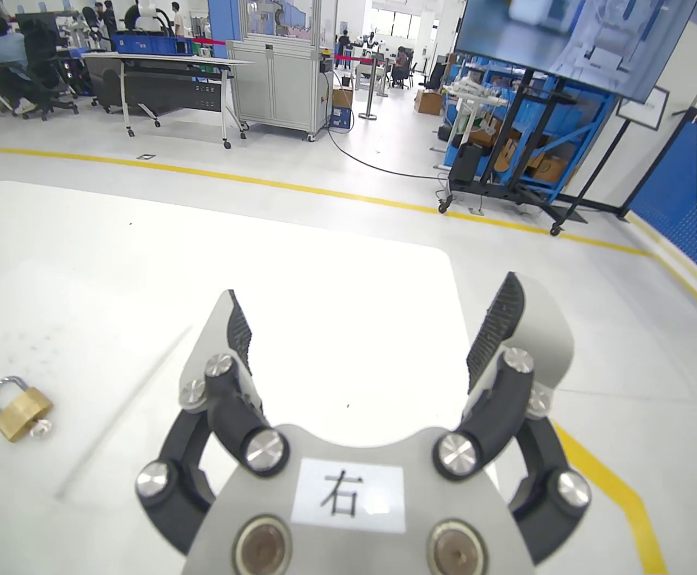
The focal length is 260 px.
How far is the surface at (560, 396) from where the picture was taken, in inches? Approx. 41.6 in
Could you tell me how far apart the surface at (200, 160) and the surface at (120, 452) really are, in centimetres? Approx. 267.8 cm
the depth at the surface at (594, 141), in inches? Approx. 83.8 in
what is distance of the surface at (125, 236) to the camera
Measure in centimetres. Approx. 41.6 cm
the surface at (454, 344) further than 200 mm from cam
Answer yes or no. Yes
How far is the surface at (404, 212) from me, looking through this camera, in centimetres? Approx. 201.8 cm
